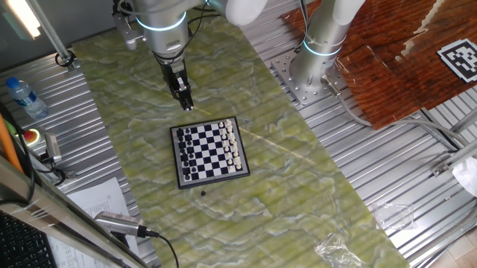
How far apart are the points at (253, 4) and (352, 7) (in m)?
0.414
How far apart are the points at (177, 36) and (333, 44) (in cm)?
53.4
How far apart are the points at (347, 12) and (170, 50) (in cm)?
50.2
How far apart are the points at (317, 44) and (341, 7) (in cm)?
16.8
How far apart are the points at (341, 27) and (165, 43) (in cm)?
53.6
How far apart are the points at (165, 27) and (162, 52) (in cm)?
7.3
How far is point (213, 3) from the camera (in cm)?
64.6
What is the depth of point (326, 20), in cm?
96.8
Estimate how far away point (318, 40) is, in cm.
103.8
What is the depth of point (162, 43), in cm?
71.5
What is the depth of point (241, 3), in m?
0.610
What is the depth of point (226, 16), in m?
0.640
